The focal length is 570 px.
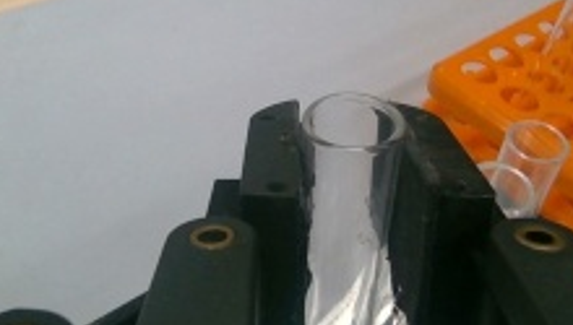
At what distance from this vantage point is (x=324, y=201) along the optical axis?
0.087 metres

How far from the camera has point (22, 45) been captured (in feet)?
1.059

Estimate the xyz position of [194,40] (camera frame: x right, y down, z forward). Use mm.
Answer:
(-56, -74, 340)

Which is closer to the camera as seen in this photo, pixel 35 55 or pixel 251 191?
pixel 251 191

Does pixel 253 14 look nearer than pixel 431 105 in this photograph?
No

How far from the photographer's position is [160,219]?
0.813ft

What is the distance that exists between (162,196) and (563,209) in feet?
0.576

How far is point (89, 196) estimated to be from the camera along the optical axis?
0.830ft

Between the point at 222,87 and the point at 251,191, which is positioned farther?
the point at 222,87

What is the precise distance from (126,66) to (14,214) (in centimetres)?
11.1

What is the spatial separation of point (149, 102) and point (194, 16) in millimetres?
86

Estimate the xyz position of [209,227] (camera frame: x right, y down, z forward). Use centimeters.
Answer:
(-1.0, 0.8, 7.5)

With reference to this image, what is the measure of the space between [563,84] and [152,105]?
8.04 inches

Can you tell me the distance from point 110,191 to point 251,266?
7.99 inches

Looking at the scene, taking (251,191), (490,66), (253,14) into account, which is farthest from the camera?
(253,14)

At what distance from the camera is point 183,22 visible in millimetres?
354

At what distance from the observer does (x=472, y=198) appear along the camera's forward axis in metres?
0.077

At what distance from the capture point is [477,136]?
260mm

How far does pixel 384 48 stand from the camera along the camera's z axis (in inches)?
13.98

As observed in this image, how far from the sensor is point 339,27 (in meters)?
0.366

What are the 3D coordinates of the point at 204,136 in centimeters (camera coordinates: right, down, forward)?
(-4.1, -1.3, 28.6)

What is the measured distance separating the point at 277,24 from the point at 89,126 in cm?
14.0

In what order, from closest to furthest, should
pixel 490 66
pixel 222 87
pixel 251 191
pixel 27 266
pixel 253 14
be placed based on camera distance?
1. pixel 251 191
2. pixel 27 266
3. pixel 490 66
4. pixel 222 87
5. pixel 253 14
